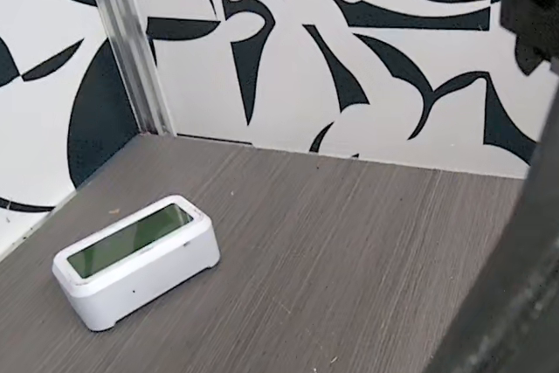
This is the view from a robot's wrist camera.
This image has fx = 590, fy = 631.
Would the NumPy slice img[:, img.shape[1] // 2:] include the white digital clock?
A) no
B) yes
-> A
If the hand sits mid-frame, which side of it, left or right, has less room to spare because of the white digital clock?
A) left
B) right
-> A
